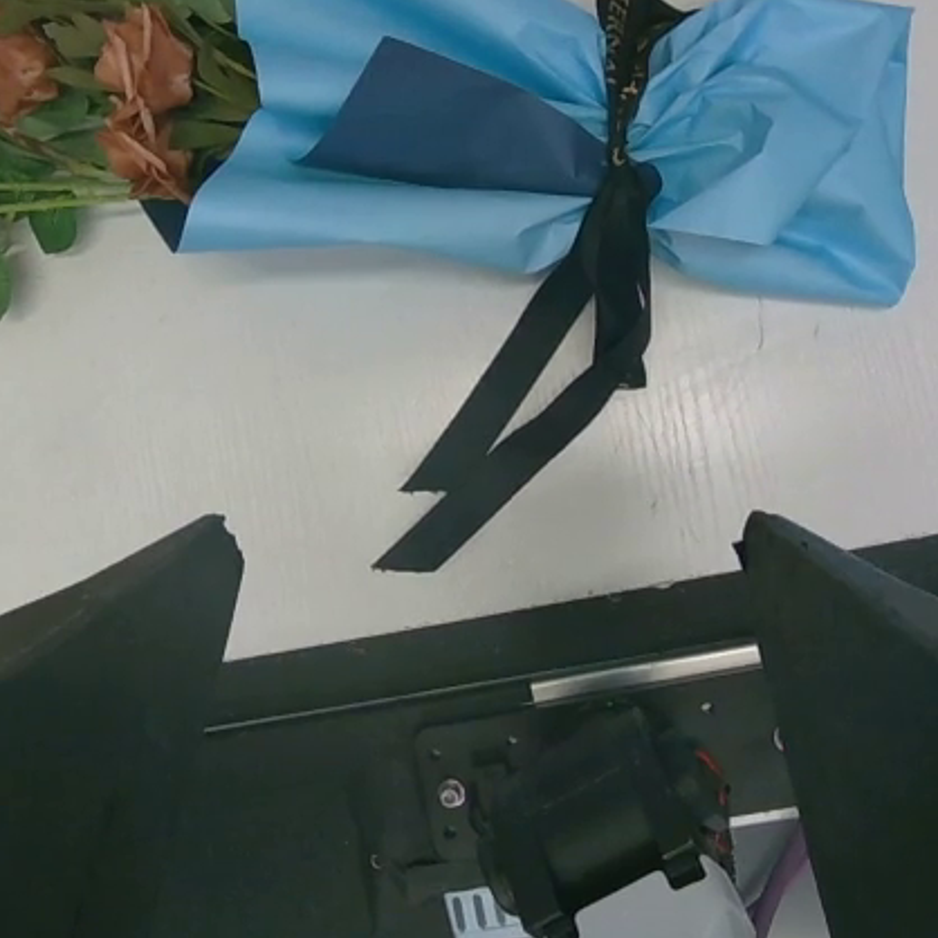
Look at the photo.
Operator: Measure how far the black ribbon seen at (x=618, y=295) is from the gripper's fingertips. [centimeters]
Robot: Approximately 25.6 cm
